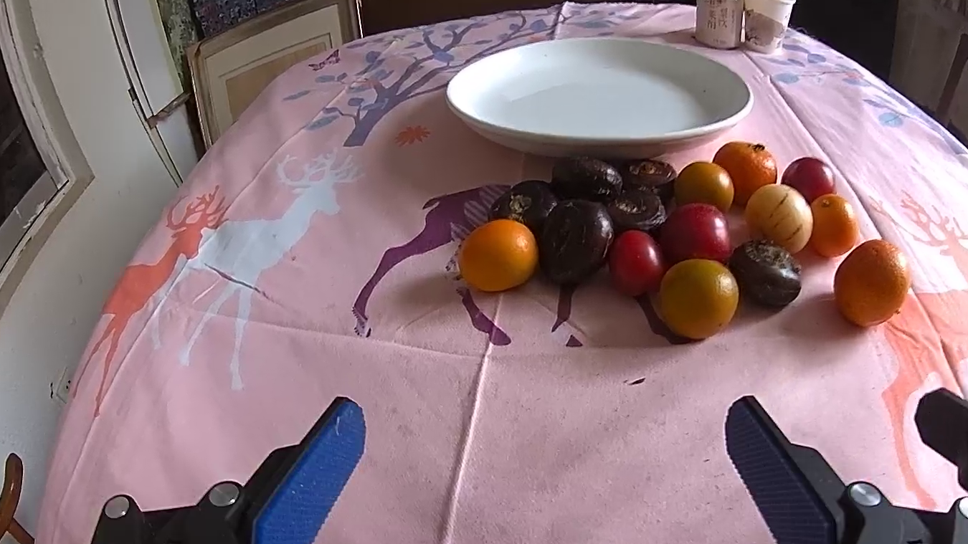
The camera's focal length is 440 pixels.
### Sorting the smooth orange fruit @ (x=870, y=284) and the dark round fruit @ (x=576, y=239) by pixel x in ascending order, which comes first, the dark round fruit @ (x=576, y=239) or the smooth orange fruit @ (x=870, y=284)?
the dark round fruit

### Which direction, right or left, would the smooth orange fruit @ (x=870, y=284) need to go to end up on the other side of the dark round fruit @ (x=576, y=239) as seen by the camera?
left

